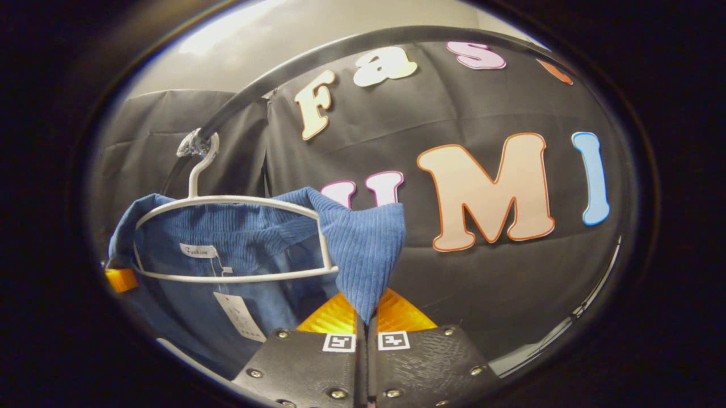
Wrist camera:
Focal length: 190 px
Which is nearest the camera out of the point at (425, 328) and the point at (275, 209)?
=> the point at (425, 328)
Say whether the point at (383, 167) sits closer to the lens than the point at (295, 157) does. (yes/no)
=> yes
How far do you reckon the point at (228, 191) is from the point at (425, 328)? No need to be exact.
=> 87 cm
